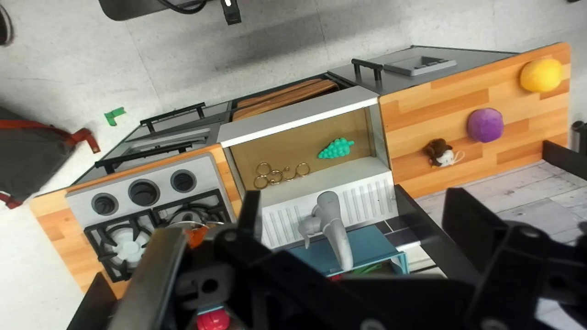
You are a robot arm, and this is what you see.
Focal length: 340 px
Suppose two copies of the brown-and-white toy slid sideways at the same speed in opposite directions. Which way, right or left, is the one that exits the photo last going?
Left.
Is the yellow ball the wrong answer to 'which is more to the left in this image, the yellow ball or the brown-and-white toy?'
Yes.
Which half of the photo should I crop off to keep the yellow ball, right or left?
Left.
